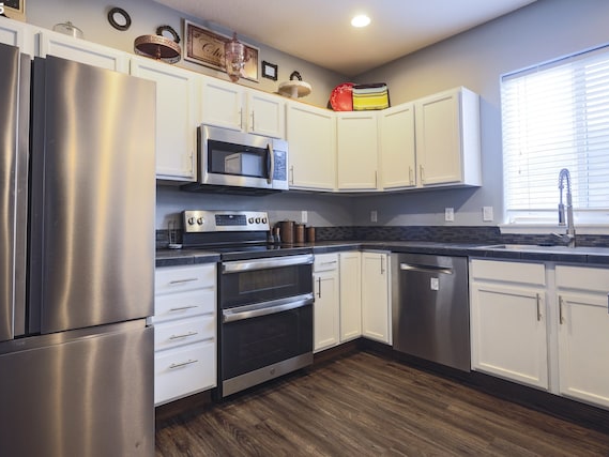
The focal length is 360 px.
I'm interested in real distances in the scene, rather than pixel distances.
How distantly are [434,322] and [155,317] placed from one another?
183 centimetres

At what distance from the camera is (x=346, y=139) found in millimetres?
3305

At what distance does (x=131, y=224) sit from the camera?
146 cm

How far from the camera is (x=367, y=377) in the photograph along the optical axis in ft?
8.37

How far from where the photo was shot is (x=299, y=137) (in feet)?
9.93

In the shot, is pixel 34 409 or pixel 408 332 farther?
pixel 408 332

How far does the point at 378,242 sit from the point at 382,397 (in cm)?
139

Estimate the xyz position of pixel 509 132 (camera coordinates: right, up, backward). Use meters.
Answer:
(1.59, 0.75, -2.83)

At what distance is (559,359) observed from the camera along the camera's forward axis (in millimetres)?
2015

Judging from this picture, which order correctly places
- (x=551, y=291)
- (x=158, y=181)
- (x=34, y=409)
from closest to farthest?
(x=34, y=409)
(x=551, y=291)
(x=158, y=181)

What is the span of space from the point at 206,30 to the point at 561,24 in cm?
255

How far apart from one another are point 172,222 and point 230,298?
82 cm

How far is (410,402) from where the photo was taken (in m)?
2.18

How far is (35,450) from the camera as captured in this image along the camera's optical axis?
124cm

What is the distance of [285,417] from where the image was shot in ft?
6.61

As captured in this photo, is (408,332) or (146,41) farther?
(408,332)

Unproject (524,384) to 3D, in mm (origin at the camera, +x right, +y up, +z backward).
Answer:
(1299, -922, -2165)

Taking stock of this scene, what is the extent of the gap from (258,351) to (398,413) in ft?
2.94

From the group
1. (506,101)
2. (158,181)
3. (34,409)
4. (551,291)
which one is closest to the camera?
(34,409)

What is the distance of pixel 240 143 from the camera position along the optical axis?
256 cm

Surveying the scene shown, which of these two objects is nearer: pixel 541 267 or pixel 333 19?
pixel 541 267

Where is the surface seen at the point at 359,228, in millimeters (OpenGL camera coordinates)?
(576, 1, -3856)

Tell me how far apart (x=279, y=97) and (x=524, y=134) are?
6.20 ft
